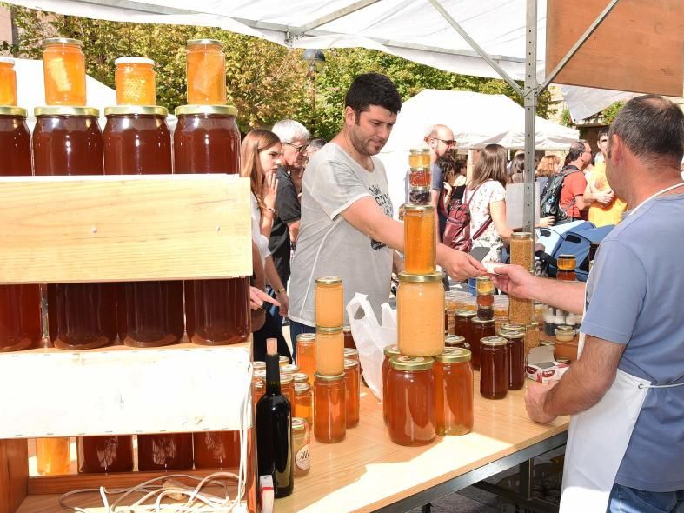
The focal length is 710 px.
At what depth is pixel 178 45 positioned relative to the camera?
1303cm

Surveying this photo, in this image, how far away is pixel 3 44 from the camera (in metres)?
10.1

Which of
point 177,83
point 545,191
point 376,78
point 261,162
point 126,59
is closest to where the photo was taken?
point 126,59

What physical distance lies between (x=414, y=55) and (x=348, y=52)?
441 inches

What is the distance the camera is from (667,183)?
1.95 meters

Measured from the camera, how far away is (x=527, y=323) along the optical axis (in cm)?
272

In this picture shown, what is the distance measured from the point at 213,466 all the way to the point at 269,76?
13.1 metres

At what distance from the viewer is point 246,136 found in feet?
14.1

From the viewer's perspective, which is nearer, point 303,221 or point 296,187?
point 303,221

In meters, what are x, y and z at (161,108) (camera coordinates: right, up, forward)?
(-0.38, 0.31, 1.48)

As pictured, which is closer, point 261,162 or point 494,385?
point 494,385

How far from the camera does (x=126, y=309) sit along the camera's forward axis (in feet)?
5.07

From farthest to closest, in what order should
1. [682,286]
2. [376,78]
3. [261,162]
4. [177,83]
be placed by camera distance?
[177,83] → [261,162] → [376,78] → [682,286]

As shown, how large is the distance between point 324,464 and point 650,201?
114 centimetres

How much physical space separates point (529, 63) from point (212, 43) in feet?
7.64

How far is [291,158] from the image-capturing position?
18.0 feet

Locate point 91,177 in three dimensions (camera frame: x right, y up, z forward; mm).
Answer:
(-506, 159, 1432)

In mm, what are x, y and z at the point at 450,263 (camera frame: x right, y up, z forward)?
(406, -28, 2639)

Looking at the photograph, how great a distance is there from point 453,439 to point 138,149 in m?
1.24

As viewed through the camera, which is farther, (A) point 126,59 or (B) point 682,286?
(B) point 682,286

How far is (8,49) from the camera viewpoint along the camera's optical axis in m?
10.5

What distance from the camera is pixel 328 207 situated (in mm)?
2916

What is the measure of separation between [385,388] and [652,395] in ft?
2.43
